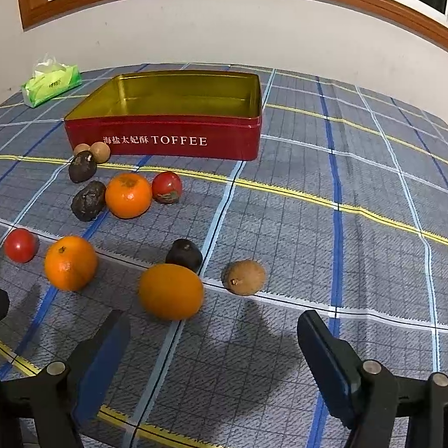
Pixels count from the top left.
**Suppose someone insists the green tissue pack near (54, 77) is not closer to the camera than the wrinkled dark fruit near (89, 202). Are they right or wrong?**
right

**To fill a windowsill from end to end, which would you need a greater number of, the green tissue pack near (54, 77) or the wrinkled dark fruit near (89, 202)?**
the wrinkled dark fruit

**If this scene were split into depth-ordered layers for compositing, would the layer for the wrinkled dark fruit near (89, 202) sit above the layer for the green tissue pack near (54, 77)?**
yes

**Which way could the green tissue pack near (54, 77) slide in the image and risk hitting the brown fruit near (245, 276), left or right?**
right

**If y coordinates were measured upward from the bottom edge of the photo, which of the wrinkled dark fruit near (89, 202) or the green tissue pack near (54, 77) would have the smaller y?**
the wrinkled dark fruit

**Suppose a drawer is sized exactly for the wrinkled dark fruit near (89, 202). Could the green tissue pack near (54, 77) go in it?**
no

